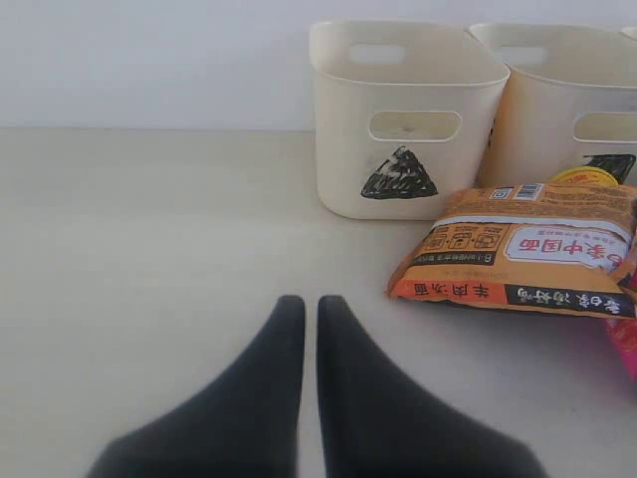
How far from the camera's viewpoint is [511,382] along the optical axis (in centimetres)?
32.0

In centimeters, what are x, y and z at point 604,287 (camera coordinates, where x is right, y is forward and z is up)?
(17.2, 29.6, -4.2)

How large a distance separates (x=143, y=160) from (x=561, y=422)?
48.6 cm

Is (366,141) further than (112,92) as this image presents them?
No

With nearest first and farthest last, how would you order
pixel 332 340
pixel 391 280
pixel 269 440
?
pixel 269 440
pixel 332 340
pixel 391 280

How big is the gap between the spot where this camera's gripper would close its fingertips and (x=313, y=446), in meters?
0.187

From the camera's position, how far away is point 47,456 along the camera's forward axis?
0.272 meters

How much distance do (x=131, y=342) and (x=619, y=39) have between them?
23.50 inches

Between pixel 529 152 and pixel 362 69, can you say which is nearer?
pixel 529 152

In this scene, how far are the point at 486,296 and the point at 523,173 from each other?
0.196 m

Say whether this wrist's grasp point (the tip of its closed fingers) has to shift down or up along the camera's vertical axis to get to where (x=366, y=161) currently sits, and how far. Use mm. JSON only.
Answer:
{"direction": "up", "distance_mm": 81}

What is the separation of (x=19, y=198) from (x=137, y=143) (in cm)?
15.9

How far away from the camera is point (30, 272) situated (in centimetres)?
40.1

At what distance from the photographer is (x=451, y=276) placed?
33.6 centimetres

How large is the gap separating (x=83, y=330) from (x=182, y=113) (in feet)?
1.194

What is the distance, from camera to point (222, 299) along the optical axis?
380 mm

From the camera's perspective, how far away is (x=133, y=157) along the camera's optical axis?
581mm

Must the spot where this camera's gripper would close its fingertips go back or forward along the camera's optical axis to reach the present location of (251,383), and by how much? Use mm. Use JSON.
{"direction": "back", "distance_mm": 45}

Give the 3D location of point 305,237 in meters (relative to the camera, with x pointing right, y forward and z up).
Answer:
(-0.011, 0.452, -0.019)

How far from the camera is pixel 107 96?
2.044 feet

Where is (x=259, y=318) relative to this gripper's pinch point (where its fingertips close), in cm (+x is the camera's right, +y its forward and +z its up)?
(-4.4, 24.3, -4.3)

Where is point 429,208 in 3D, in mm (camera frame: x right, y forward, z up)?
(107, 465, 8)

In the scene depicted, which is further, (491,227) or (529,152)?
(529,152)

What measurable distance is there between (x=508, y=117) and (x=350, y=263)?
0.656 feet

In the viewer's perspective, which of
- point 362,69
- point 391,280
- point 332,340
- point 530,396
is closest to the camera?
point 332,340

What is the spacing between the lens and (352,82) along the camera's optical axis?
390 millimetres

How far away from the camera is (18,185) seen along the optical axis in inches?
20.43
